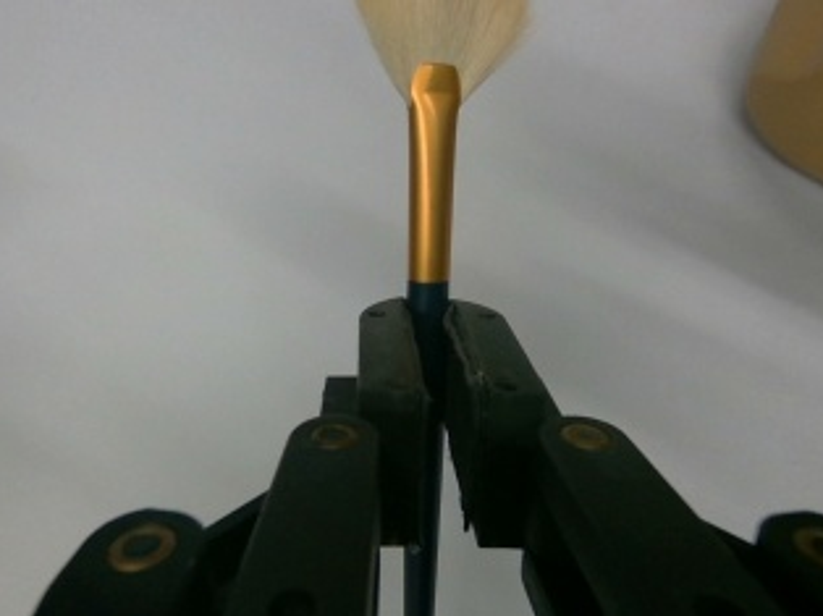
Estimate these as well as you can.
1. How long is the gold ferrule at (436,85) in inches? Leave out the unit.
1.2
